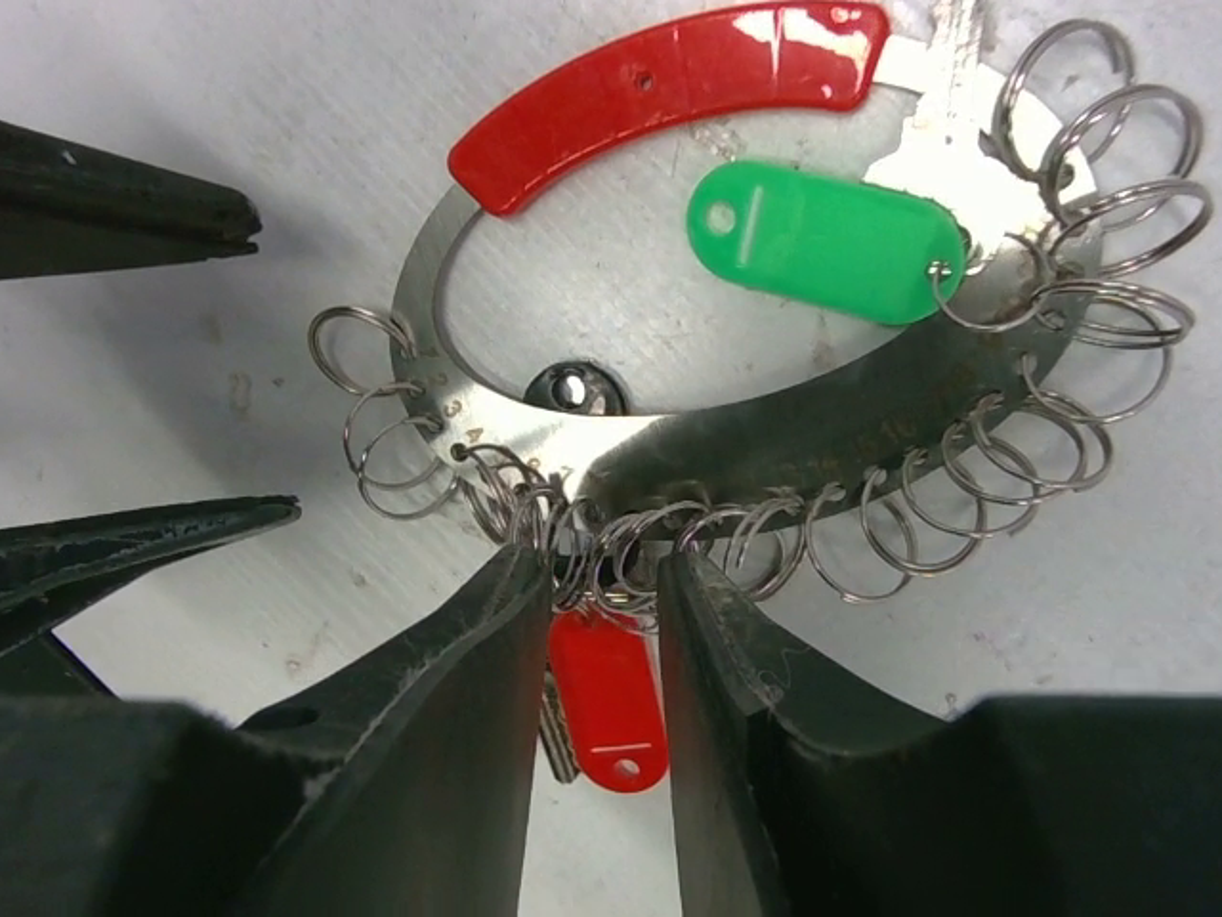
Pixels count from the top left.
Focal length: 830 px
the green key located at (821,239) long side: 4.9 cm
